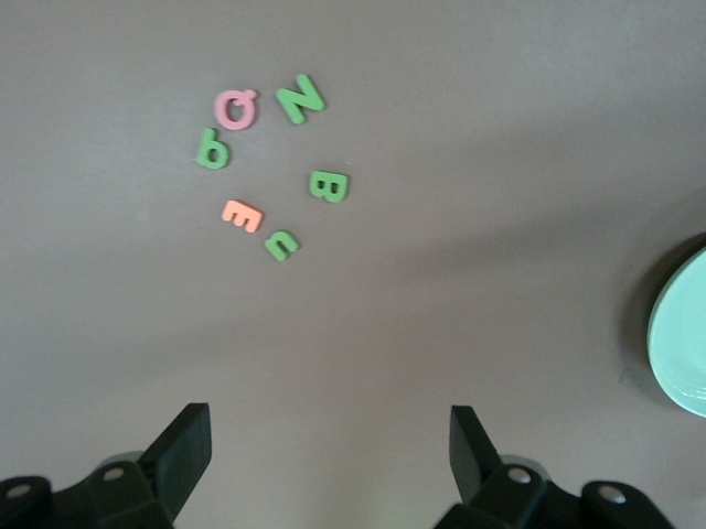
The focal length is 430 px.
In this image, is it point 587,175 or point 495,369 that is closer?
point 587,175

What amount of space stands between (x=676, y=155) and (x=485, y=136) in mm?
168

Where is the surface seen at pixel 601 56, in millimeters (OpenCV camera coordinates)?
(202, -175, 349)

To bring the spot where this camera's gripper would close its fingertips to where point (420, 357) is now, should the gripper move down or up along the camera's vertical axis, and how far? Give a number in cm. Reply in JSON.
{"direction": "down", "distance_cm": 2.7}

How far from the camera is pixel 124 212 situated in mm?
395

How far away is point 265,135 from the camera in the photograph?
1.222 ft

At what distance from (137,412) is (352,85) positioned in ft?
1.315

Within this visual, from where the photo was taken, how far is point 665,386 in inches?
16.01

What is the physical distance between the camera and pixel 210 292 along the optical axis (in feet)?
1.365

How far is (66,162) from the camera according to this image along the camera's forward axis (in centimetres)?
38.2

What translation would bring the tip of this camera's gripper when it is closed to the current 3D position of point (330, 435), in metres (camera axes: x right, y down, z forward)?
(-0.018, 0.118, 0.297)

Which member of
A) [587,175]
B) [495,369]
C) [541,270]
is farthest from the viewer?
[495,369]

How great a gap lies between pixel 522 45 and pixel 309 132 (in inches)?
7.47

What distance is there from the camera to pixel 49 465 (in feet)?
1.582

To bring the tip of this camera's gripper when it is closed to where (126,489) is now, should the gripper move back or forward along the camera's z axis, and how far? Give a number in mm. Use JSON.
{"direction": "back", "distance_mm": 65}

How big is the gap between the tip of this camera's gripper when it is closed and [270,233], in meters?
0.261

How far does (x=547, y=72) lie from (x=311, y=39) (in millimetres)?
198

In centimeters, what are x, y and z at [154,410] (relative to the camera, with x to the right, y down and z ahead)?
(-21.7, 15.2, 45.8)

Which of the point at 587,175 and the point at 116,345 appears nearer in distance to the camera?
the point at 587,175

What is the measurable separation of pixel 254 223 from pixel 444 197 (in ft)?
0.567

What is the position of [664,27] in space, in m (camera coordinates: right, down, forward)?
(0.248, -0.195, 0.342)

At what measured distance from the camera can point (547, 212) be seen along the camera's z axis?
38.6cm

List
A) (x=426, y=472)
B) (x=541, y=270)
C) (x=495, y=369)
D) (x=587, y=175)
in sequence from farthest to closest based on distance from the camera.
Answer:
(x=426, y=472)
(x=495, y=369)
(x=541, y=270)
(x=587, y=175)

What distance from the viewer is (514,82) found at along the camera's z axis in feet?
1.166

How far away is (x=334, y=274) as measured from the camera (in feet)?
1.338

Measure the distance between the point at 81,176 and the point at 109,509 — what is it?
380 millimetres

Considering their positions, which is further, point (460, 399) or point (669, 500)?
point (669, 500)
